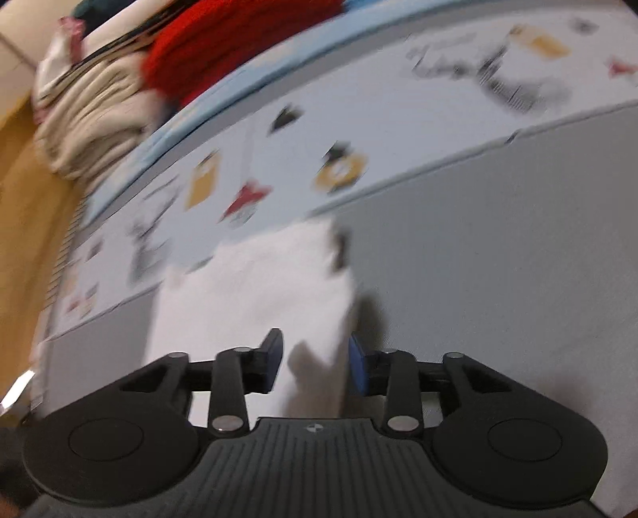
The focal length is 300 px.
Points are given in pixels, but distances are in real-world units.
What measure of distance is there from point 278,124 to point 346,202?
0.244 m

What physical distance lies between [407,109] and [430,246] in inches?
7.95

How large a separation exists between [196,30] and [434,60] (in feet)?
2.002

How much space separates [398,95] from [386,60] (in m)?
0.124

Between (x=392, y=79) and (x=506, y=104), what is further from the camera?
(x=392, y=79)

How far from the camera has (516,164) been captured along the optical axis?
0.227 m

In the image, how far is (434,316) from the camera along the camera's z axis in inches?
8.45

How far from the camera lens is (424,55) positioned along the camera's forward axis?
0.367 metres

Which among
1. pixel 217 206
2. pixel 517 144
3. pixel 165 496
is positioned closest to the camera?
pixel 165 496

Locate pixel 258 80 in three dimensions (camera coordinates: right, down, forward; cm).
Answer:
(-13.1, -41.8, 56.9)

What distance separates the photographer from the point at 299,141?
40.1cm

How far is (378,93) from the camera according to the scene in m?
0.370

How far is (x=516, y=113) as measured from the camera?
0.810 feet

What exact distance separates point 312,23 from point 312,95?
39.4 centimetres

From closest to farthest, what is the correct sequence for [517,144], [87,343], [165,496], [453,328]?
[165,496], [453,328], [517,144], [87,343]

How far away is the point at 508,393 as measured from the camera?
6.1cm

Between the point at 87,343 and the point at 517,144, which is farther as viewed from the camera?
the point at 87,343

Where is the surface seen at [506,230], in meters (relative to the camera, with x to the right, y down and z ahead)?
(0.157, -0.030, 0.211)

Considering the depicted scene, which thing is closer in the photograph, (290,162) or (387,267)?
(387,267)

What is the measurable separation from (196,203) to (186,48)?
1.716 ft

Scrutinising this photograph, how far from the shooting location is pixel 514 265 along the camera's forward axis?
196 mm

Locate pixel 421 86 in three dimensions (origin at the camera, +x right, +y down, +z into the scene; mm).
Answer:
(143, -245, 335)

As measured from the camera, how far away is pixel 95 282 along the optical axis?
1.895ft
